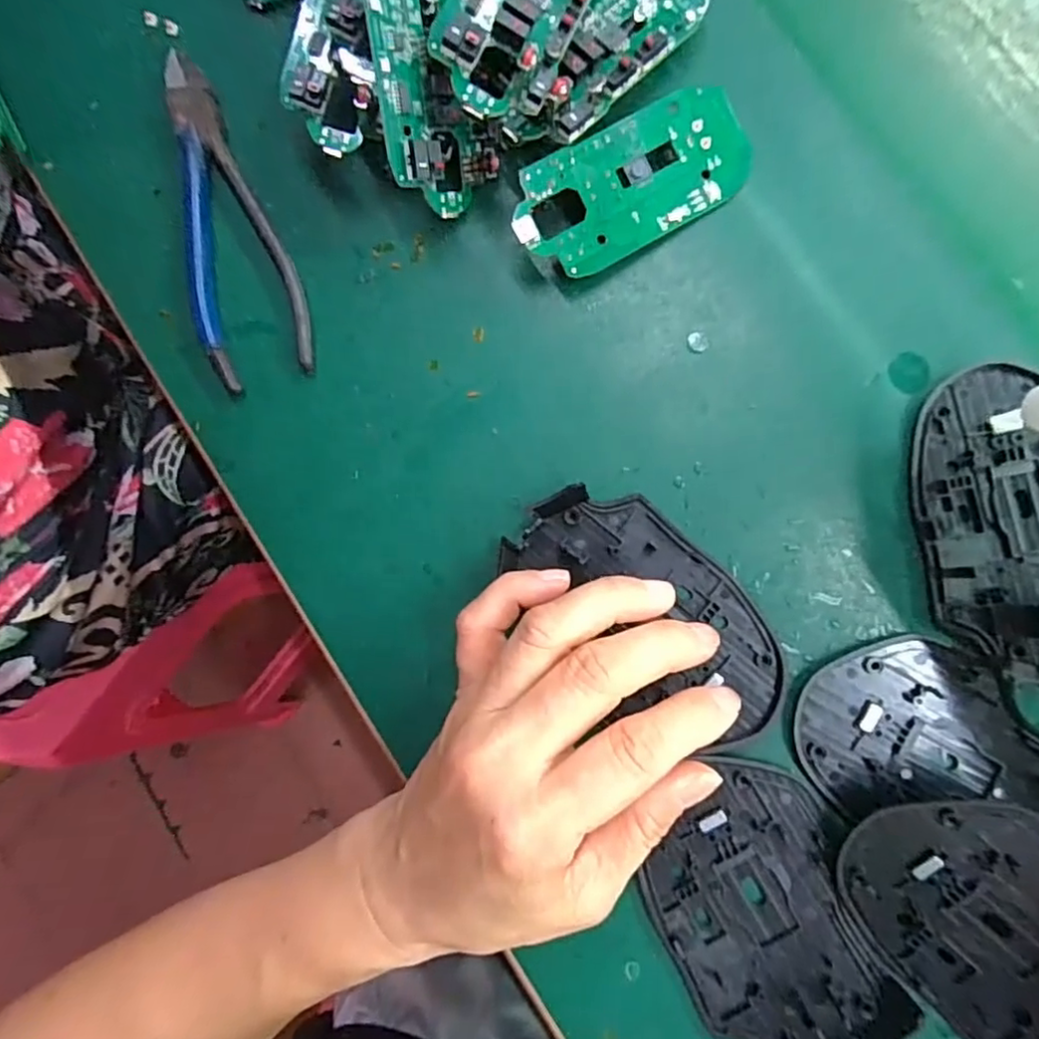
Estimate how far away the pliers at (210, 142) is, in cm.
26.3
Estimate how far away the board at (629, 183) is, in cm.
23.9
